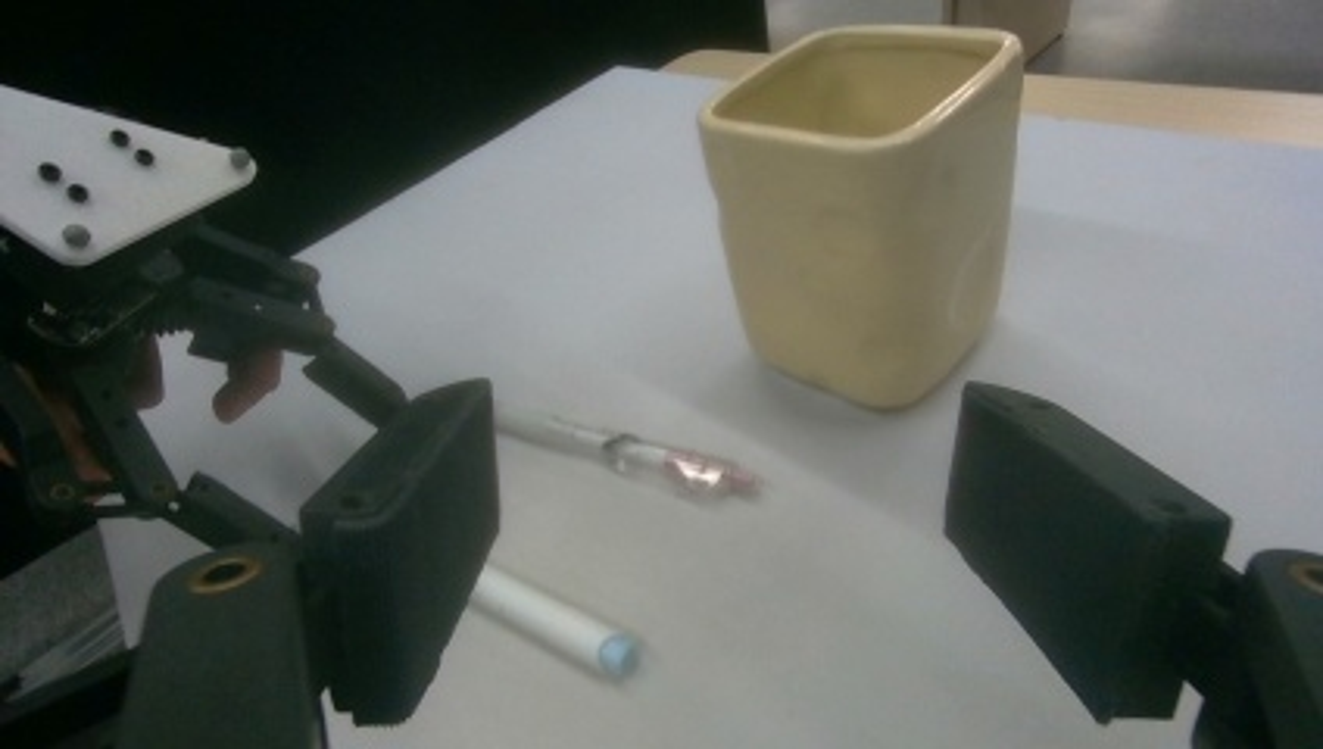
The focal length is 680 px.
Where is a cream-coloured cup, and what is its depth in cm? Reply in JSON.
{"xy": [887, 260], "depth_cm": 20.5}
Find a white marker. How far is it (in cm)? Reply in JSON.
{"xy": [507, 600], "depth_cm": 23.8}
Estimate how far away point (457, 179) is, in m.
0.529
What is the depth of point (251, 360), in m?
0.254
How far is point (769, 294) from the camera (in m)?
0.251
